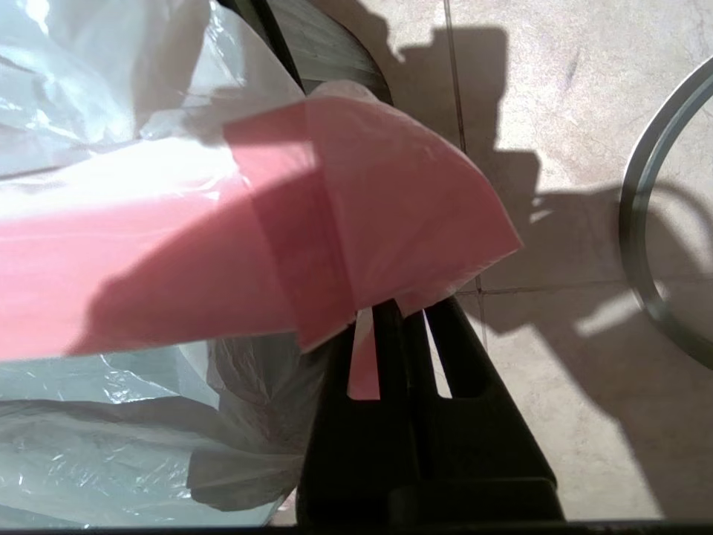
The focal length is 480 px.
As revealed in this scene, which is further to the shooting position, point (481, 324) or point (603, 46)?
point (481, 324)

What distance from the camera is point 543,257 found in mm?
349

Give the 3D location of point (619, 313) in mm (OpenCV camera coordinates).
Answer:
(194, 34, 351)

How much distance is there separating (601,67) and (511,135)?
0.066m

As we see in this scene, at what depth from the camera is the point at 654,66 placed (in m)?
0.291

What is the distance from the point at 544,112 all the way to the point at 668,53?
0.246ft

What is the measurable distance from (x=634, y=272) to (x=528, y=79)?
0.507 feet

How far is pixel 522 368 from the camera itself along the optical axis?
385 mm

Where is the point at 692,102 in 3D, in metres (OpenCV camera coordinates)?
(0.207, -0.102, 0.293)

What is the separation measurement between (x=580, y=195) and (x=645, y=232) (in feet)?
0.169

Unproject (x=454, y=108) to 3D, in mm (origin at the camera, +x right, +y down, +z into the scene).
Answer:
(67, -109, 326)

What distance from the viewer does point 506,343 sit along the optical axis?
381 mm

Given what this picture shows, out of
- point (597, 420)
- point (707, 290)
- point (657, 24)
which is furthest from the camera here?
point (597, 420)

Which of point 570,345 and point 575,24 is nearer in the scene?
point 575,24

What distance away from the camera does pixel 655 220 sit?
32.3 cm

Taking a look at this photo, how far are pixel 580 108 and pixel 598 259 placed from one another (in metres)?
0.106

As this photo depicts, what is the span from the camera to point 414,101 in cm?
33.0

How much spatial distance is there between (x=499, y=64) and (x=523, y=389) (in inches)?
9.88

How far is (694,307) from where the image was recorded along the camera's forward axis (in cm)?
33.7

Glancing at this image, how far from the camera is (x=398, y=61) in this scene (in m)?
0.323

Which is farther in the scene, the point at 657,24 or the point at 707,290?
the point at 707,290

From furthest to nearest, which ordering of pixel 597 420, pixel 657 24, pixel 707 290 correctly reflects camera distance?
1. pixel 597 420
2. pixel 707 290
3. pixel 657 24

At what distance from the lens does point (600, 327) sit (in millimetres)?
358
